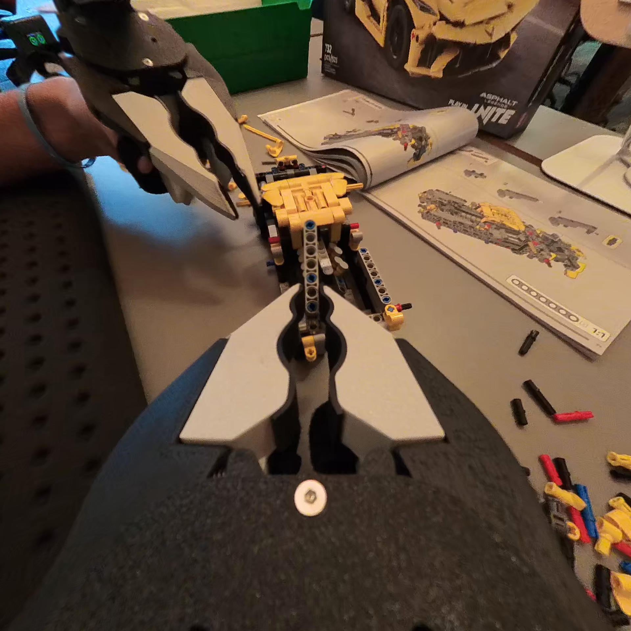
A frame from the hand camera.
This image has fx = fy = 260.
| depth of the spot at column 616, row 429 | 7 inches. |
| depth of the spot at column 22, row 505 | 5 inches. |
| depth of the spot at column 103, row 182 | 13 inches. |
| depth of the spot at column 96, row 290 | 9 inches. |
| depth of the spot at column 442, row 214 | 11 inches. |
